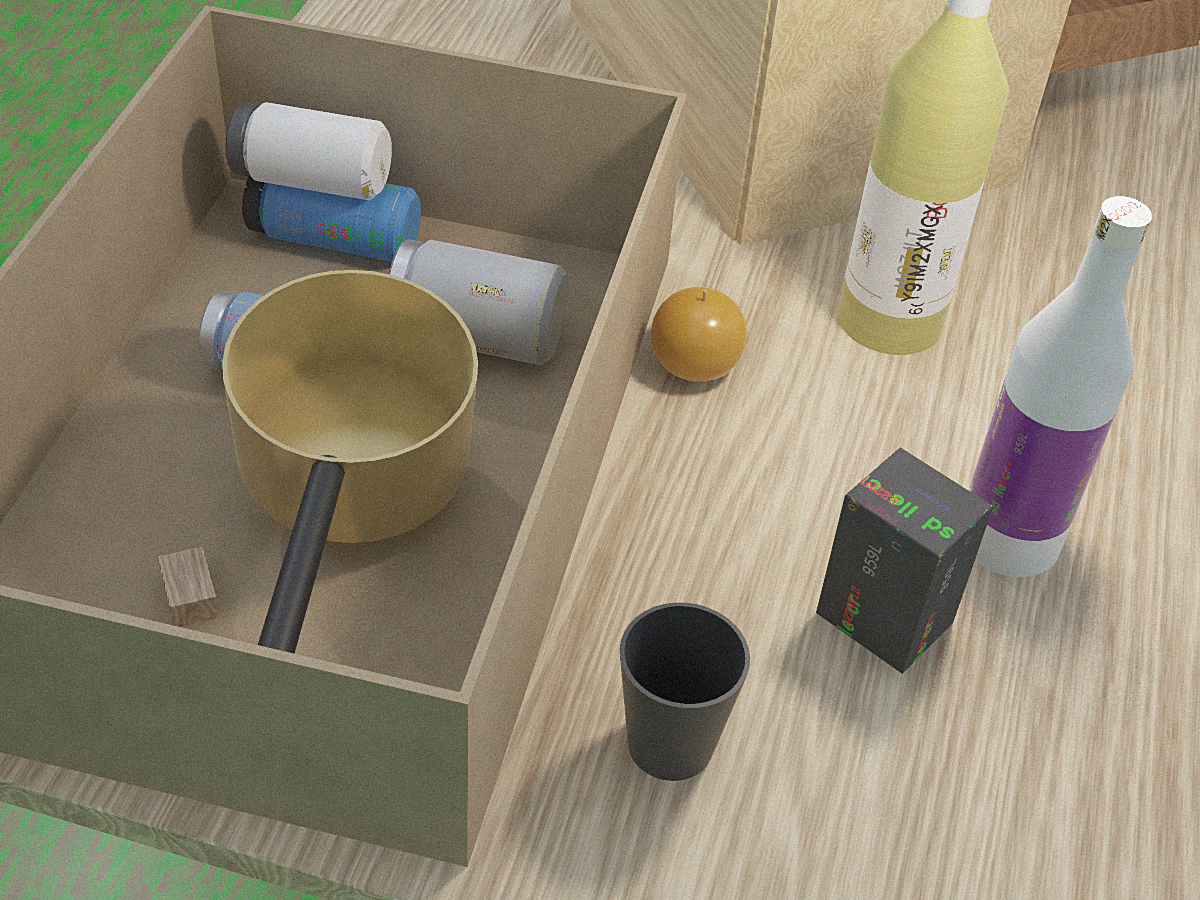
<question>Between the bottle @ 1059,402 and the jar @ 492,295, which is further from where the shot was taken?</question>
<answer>the jar</answer>
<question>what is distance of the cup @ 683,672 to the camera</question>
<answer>1.06m</answer>
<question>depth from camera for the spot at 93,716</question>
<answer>0.98m</answer>
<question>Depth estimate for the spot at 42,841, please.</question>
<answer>1.99m</answer>
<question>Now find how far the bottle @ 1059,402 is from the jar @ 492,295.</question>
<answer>0.43m</answer>
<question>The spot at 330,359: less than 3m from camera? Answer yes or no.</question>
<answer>yes</answer>
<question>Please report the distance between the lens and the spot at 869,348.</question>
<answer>1.35m</answer>
